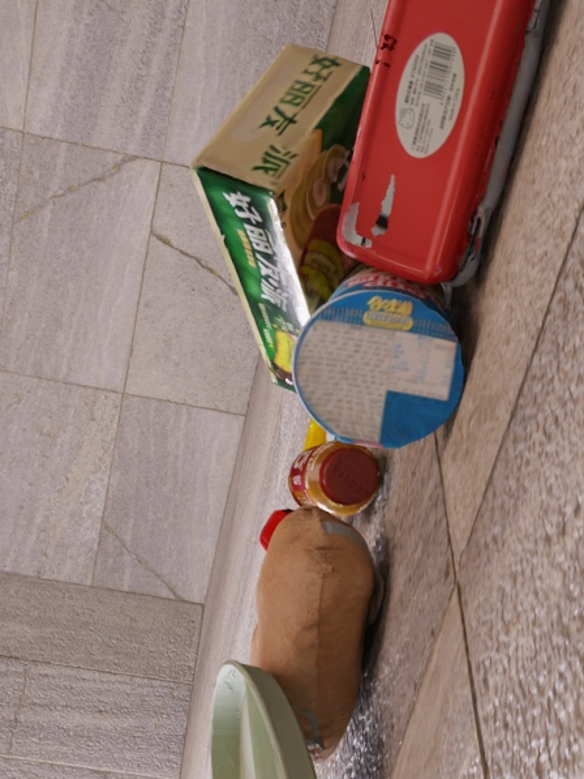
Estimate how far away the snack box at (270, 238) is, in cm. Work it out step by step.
Edges: (314, 49), (276, 383)
Actual size ≈ 22.2 cm
Size in pixels = sqrt((314 - 276)^2 + (383 - 49)^2) = 336 px
Focal length ≈ 1200 px
Depth = focal length * actual size / size in pixels = 1200 * 22.2 / 336 = 79.3 cm
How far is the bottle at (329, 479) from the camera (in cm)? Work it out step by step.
Edges: (287, 479), (382, 479)
Actual size ≈ 7.3 cm
Size in pixels = 382 - 287 = 95 px
Depth = focal length * actual size / size in pixels = 1200 * 7.3 / 95 = 92.2 cm
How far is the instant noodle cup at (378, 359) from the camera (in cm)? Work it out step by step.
Edges: (373, 268), (373, 447)
Actual size ≈ 10.7 cm
Size in pixels = 447 - 268 = 179 px
Depth = focal length * actual size / size in pixels = 1200 * 10.7 / 179 = 71.7 cm
